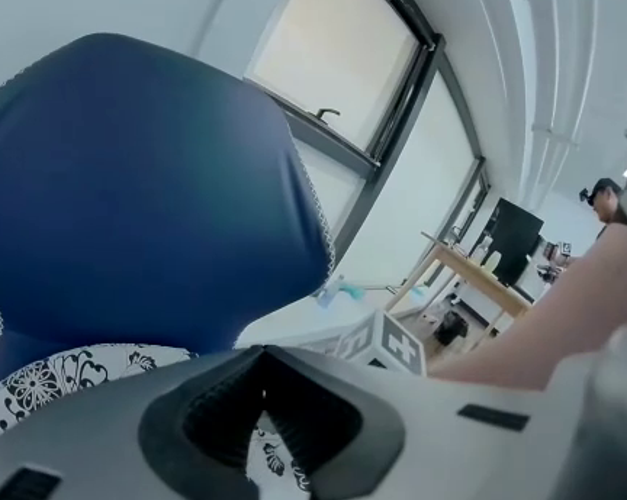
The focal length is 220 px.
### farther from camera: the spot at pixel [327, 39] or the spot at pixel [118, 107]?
spot at pixel [327, 39]

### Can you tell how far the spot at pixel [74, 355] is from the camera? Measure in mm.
156

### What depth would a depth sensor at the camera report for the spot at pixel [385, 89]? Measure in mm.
974

